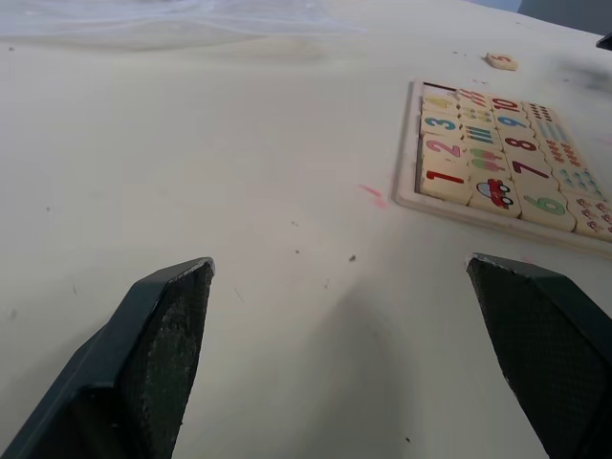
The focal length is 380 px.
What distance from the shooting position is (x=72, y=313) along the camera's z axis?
12.3 cm

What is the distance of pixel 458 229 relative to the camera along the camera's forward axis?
7.40 inches

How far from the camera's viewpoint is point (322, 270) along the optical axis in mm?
153

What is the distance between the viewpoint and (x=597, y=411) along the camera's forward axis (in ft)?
0.201

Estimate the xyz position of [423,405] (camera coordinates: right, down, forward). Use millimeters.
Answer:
(36, 55, 115)

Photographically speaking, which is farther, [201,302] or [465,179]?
[465,179]

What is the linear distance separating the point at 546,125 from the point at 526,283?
0.277m

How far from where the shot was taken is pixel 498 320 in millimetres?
88

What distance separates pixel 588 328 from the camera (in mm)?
63

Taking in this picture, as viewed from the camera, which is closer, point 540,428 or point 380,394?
point 540,428

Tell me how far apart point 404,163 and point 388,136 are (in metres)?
0.035

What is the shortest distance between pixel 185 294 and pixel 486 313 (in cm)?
7.2

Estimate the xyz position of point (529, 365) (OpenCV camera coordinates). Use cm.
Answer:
(4.5, 2.8, 7.6)

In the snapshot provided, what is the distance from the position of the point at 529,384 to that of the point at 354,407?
53 millimetres

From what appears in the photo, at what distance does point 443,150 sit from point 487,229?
0.226 ft

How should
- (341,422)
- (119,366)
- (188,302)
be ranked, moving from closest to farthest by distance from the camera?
(119,366), (188,302), (341,422)

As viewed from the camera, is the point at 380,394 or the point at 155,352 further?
the point at 380,394

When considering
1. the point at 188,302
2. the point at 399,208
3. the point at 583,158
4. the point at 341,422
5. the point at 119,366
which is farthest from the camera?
the point at 583,158

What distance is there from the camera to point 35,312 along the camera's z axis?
12.1cm

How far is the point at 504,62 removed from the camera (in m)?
0.420

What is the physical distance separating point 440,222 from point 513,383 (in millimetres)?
117

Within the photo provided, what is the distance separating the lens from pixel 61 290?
0.129 m

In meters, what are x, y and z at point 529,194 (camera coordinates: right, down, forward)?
(0.127, -0.019, 0.214)
